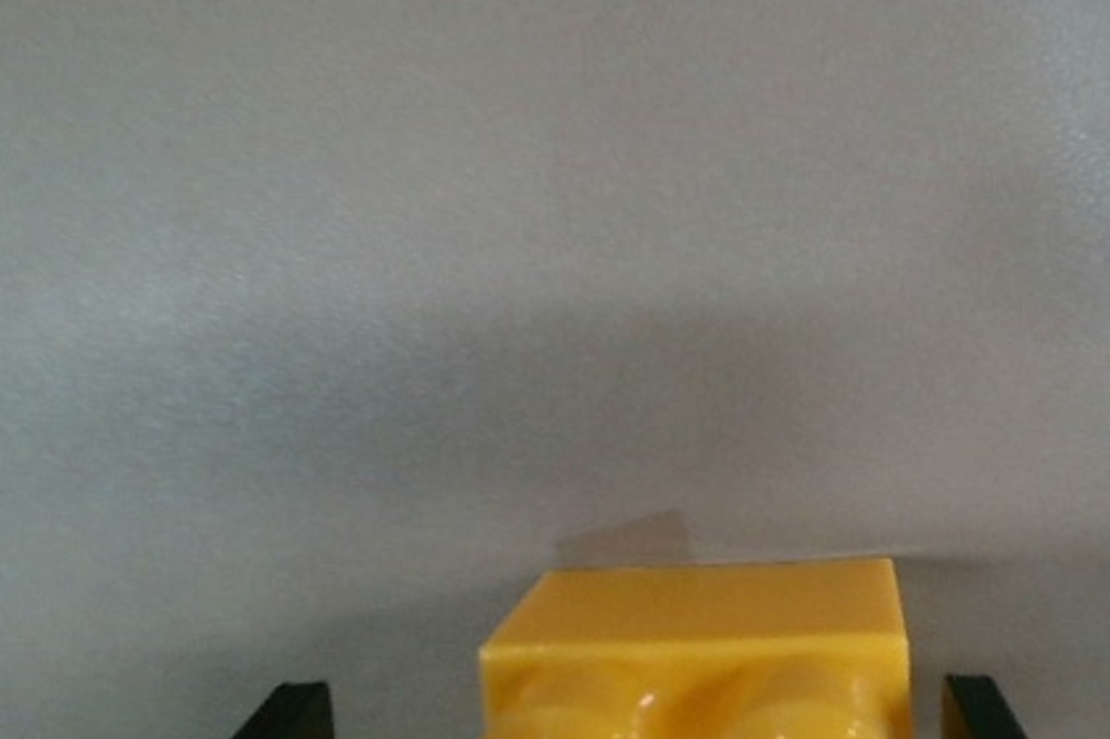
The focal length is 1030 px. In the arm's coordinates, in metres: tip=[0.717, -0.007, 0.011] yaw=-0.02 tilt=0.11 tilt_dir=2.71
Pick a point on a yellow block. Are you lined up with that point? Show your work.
Yellow block: pixel (719, 708)
Going straight down, the gripper lands at: (643, 698)
Error right in the picture ~ 0.014 m
Error up in the picture ~ 0.007 m
Picture right, in the arm's axes = (cos(yaw), sin(yaw)) = (cos(-0.02), sin(-0.02)) = (1.000, -0.020)
Picture up, in the arm's axes = (-sin(yaw), cos(yaw)) = (0.020, 1.000)
Move = error right * picture right + error up * picture up = 0.014 * (1.000, -0.020) + 0.007 * (0.020, 1.000) = (0.014, 0.007) m
New position = tip + move = (0.717, -0.007) + (0.014, 0.007) = (0.731, 0.000) m
Length of the move = sqrt(0.014**2 + 0.007**2) = 0.016 m
Lined up (within 0.02 m)? 0.016 < 0.02, so yes
